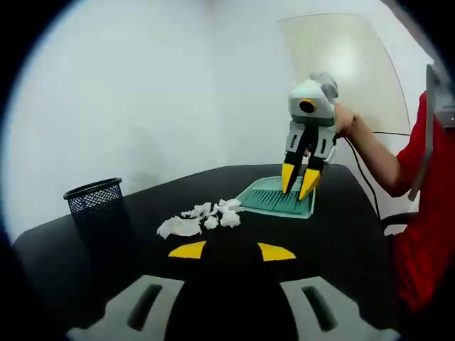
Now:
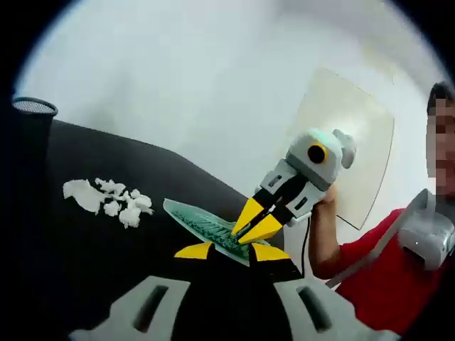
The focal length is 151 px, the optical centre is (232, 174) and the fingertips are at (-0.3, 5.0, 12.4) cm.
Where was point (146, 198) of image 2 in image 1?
[233, 200]
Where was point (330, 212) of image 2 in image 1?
[363, 133]
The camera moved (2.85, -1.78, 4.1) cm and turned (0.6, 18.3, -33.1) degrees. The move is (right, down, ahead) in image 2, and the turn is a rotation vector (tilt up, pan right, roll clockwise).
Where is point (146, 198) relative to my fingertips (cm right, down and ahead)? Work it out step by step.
Match in image 1: (233, 200)
Lens distortion: too large to triangulate
Depth ≈ 19.1 cm
Right of the camera ≈ -12.5 cm
Down from the camera ≈ 3.5 cm
From the fingertips = (right, down, depth) - fingertips = (-12.5, 3.5, 19.1) - (-0.3, 5.0, 12.4) = (-12.2, -1.5, 6.7) cm
Between the fingers? no
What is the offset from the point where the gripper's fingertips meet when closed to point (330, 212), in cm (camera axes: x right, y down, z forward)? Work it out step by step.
Match in image 1: (363, 133)
Lens distortion: too large to triangulate
Depth ≈ 24.1 cm
Right of the camera ≈ 18.9 cm
Down from the camera ≈ 7.4 cm
From the fingertips = (right, down, depth) - fingertips = (18.9, 7.4, 24.1) - (-0.3, 5.0, 12.4) = (19.2, 2.4, 11.7) cm
Between the fingers? no
